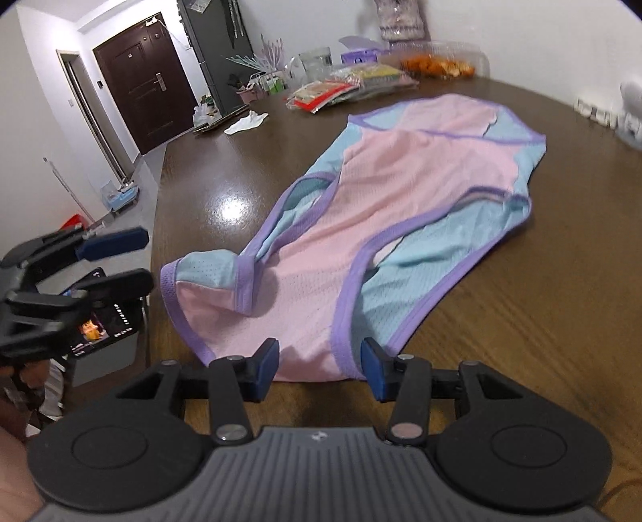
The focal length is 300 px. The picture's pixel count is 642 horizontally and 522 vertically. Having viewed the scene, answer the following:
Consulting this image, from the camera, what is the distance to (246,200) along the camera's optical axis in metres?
0.335

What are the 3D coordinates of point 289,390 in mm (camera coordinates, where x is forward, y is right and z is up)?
(165, -19, -69)

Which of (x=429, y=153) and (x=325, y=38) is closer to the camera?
(x=429, y=153)

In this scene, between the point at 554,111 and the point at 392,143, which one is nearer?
the point at 392,143

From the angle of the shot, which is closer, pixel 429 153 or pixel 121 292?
pixel 121 292

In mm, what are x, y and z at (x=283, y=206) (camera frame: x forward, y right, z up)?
(286, -37, 64)

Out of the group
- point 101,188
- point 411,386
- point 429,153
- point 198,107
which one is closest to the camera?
point 411,386

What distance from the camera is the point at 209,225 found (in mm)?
319

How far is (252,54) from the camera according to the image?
94.23 inches

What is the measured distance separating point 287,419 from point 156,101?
4.911 meters

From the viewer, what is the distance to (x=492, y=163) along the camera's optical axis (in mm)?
266

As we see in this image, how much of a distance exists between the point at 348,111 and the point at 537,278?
441mm

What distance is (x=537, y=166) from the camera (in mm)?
256

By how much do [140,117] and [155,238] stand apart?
4.667 meters

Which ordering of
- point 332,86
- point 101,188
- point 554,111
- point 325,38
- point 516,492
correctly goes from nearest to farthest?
point 516,492 → point 554,111 → point 332,86 → point 325,38 → point 101,188

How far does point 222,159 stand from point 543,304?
0.491m

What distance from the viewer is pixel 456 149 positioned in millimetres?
294

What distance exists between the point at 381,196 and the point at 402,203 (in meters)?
0.020

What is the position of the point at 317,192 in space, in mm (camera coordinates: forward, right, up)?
(296, -4, 81)

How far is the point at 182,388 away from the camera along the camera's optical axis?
7.9 centimetres

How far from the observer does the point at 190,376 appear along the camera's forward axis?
8.2cm

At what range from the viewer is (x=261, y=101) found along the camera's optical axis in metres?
0.725

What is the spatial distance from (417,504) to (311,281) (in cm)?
18.1
